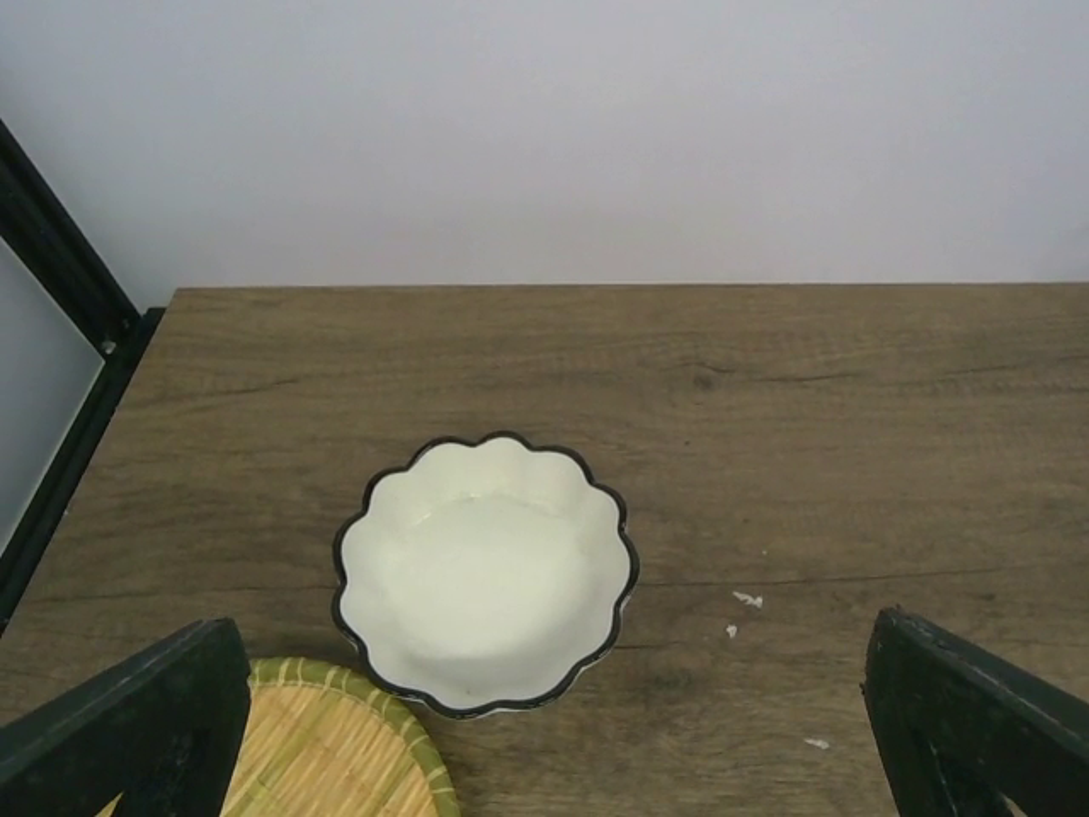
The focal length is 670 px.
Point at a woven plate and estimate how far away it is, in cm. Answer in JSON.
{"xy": [330, 748], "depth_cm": 28.8}
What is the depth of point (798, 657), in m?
0.321
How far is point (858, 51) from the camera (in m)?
0.352
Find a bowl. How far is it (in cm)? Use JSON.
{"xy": [485, 557], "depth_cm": 34.5}
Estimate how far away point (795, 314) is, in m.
0.462
